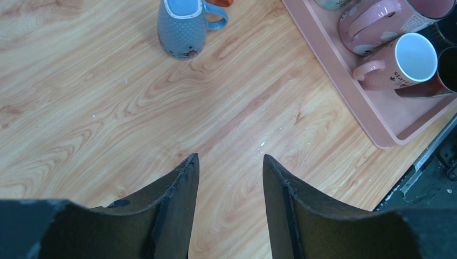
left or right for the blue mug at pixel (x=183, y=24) Left.
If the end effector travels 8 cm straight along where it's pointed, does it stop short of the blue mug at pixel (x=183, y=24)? Yes.
